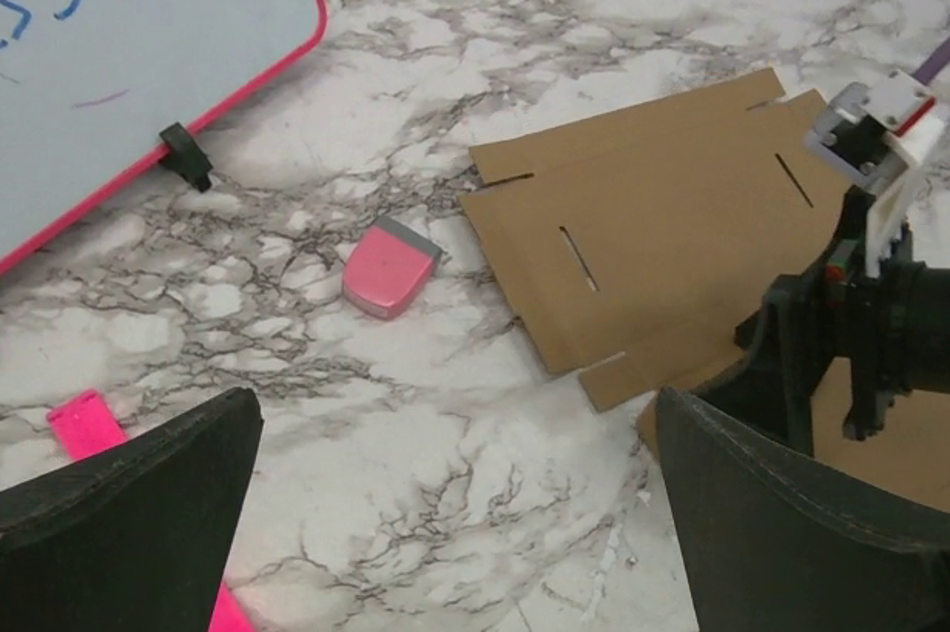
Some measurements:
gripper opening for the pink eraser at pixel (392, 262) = 4.3cm
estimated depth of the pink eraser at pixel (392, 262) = 38.1cm
